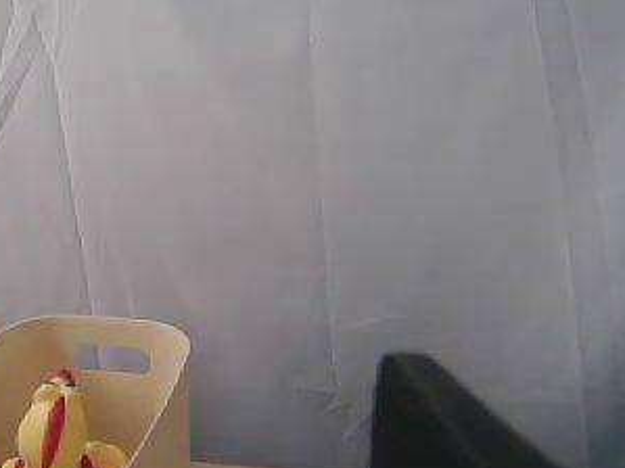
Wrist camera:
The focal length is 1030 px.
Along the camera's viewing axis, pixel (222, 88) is 92.5 centimetres out.
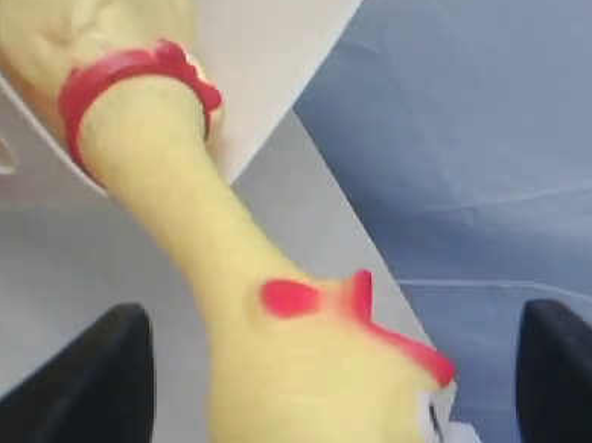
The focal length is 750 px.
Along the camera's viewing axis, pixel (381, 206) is 78.2 centimetres out.
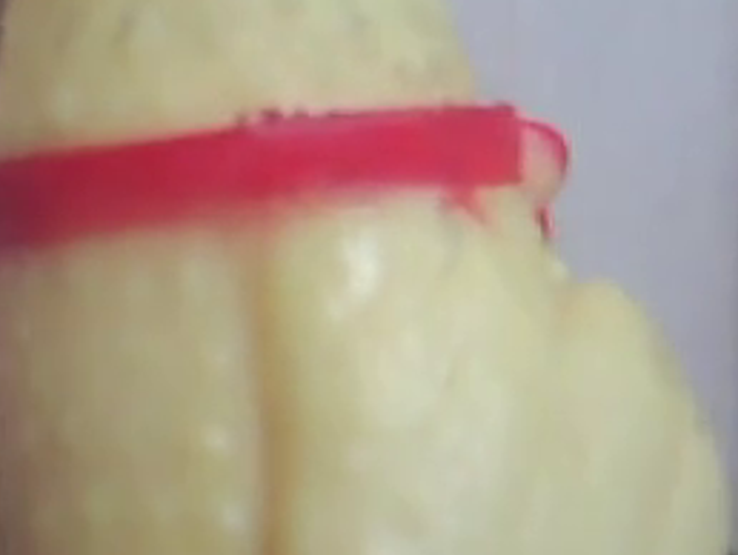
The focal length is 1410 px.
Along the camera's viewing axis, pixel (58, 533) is 9.5 centimetres out.
